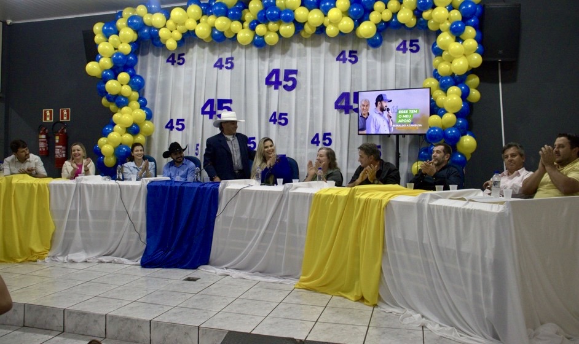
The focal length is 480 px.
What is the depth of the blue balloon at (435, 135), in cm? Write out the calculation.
Edges: (425, 135), (444, 135)
Physical span: about 18.1 cm
Span in the image = 444 - 425 = 19 px
Depth = focal length * physical span / span in the image = 480 * 18.1 / 19 = 457.3 cm
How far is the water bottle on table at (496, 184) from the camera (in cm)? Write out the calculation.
Edges: (496, 172), (497, 197)
Physical span: about 14.8 cm
Span in the image = sqrt((497 - 496)^2 + (197 - 172)^2) = 25 px
Depth = focal length * physical span / span in the image = 480 * 14.8 / 25 = 284.2 cm
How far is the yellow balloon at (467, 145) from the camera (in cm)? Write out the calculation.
Edges: (456, 144), (476, 144)
Physical span: about 20.3 cm
Span in the image = 476 - 456 = 20 px
Depth = focal length * physical span / span in the image = 480 * 20.3 / 20 = 487.2 cm
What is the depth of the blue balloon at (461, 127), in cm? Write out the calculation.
Edges: (462, 117), (462, 135)
Physical span: about 17.7 cm
Span in the image = 135 - 117 = 18 px
Depth = focal length * physical span / span in the image = 480 * 17.7 / 18 = 472.0 cm
